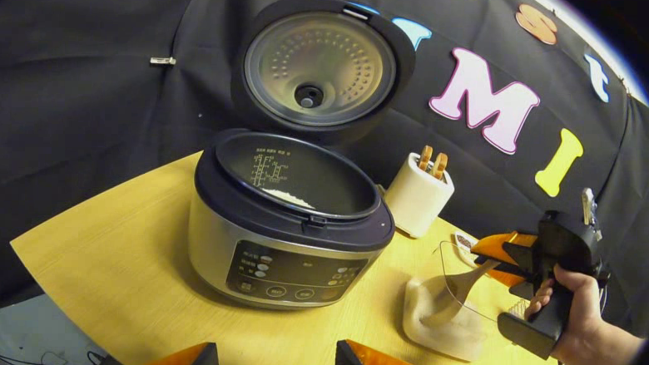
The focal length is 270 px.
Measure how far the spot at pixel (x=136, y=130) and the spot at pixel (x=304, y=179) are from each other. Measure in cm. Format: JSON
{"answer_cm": 72.0}
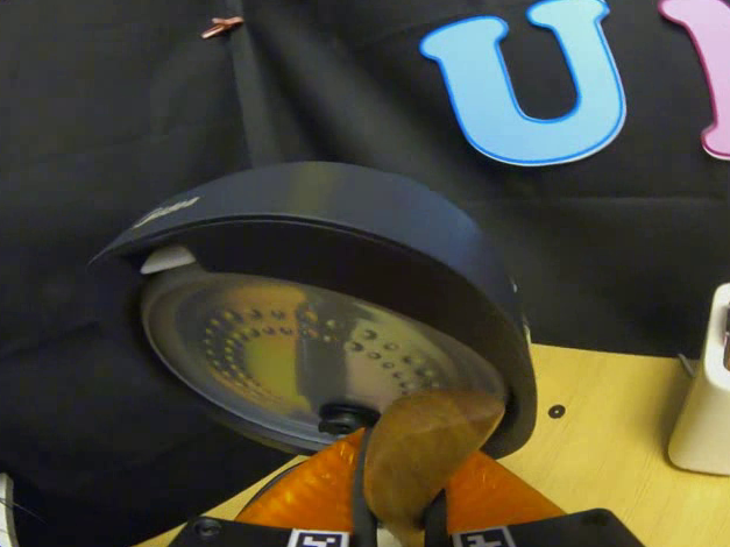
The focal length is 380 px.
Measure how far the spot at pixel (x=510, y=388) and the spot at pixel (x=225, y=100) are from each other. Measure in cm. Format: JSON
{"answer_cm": 98.3}
